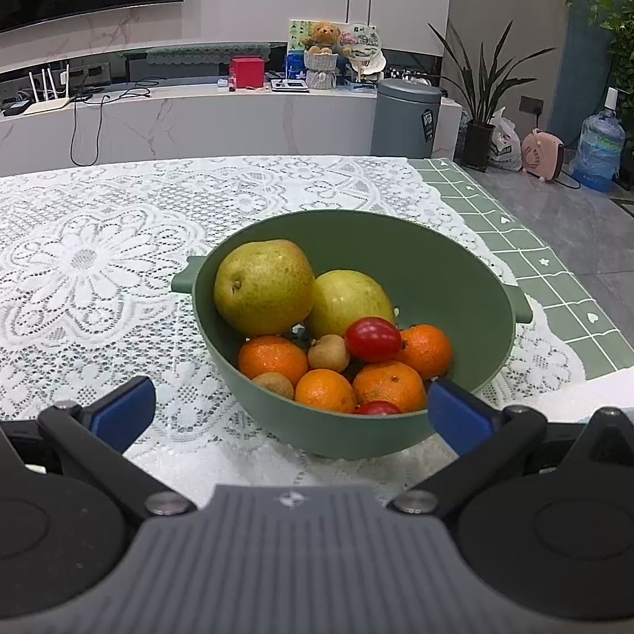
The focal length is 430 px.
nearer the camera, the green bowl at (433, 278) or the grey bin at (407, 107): The green bowl
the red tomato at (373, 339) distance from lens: 25.2 centimeters
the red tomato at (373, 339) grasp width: 3.5 centimeters
